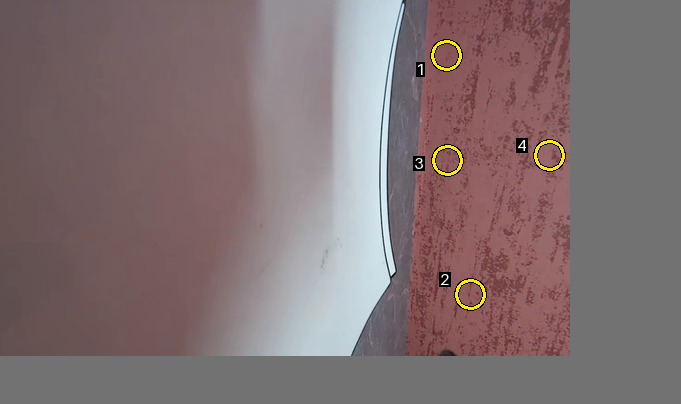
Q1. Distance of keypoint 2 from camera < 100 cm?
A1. yes

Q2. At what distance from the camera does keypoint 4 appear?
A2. about 32.9 cm

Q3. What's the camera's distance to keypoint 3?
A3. about 39.8 cm

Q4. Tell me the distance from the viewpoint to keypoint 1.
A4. about 36.0 cm

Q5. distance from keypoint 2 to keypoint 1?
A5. about 31.6 cm

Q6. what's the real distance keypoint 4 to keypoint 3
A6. about 10.4 cm

